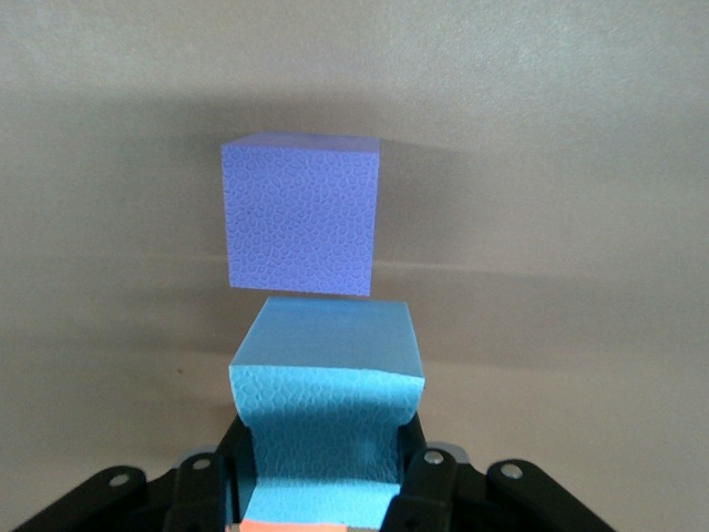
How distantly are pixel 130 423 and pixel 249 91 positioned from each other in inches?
9.68

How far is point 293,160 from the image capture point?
0.162m

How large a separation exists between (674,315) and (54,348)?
1.270 feet

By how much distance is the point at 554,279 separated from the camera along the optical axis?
9.49 inches

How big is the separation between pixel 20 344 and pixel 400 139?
11.05 inches

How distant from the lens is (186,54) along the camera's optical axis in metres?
0.208

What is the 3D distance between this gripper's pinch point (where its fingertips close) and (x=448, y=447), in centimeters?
9.4

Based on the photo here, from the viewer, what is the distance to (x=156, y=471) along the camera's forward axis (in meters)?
0.320

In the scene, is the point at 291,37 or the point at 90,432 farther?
the point at 90,432

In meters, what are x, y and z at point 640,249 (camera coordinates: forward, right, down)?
(0.231, 0.154, -0.010)

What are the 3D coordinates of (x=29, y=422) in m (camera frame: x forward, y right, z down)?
(0.311, -0.240, 0.113)

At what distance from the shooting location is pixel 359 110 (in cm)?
21.2

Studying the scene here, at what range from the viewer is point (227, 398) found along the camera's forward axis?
29.0 cm

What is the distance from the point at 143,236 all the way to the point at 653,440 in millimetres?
347

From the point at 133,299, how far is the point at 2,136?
110 millimetres

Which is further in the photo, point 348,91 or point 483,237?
point 483,237

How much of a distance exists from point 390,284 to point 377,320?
85 millimetres

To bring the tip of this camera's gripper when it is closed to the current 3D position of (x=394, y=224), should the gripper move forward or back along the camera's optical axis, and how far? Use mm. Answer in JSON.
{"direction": "forward", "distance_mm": 71}

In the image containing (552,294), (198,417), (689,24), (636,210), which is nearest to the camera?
(689,24)

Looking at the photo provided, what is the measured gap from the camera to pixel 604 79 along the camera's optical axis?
7.88 inches

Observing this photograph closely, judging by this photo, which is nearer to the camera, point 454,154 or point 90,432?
point 454,154

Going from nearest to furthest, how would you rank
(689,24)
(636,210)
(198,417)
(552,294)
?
(689,24)
(636,210)
(552,294)
(198,417)

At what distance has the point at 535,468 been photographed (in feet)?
0.355

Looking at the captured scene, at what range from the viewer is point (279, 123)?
217 millimetres

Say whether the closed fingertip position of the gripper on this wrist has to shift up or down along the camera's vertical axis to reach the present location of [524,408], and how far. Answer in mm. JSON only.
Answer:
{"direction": "down", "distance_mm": 32}

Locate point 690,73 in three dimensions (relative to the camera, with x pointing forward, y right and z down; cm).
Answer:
(19.7, 15.4, -9.0)

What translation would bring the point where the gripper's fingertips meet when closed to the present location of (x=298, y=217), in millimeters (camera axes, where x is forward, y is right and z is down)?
(7, -13, -80)
